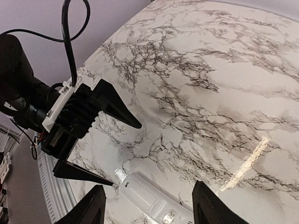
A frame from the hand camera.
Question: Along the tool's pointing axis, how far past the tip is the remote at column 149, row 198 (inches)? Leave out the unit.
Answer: 3.1

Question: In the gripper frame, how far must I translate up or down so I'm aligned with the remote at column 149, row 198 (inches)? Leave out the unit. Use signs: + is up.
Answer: -5.2

